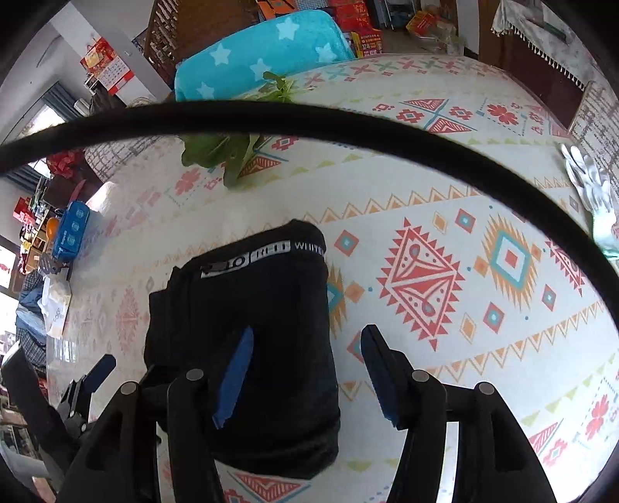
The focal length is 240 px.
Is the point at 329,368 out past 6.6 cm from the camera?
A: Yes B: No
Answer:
A: Yes
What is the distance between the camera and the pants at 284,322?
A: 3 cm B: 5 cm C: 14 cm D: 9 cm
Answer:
C: 14 cm
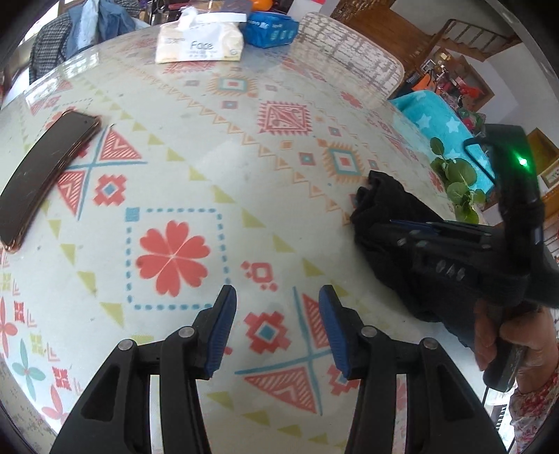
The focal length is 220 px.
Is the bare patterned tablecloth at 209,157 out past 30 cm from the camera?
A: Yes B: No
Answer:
B: No
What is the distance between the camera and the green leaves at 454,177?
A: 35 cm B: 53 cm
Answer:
A: 35 cm
